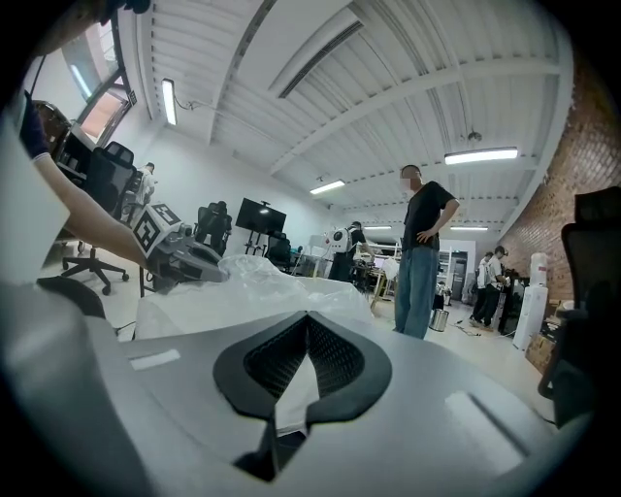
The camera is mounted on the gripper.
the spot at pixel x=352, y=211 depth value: 5.49 m
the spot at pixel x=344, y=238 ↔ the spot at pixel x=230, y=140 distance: 3.57 m
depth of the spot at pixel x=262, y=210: 3.61 m
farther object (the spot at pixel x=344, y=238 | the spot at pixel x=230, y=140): the spot at pixel x=230, y=140
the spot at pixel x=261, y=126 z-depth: 2.45 m
